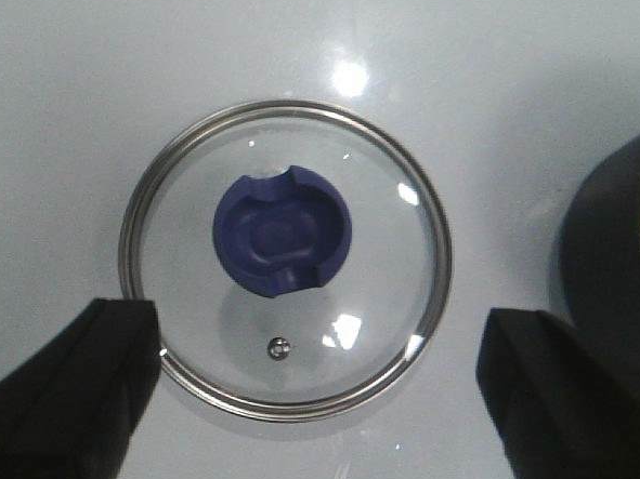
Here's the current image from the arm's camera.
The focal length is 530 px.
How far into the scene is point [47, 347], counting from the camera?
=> 8.6 centimetres
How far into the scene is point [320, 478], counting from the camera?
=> 26.8 centimetres
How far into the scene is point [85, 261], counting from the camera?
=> 28.9 centimetres
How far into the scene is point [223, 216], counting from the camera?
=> 23.5 centimetres
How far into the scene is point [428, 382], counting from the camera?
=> 27.8 centimetres
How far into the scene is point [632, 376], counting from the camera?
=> 7.8 centimetres
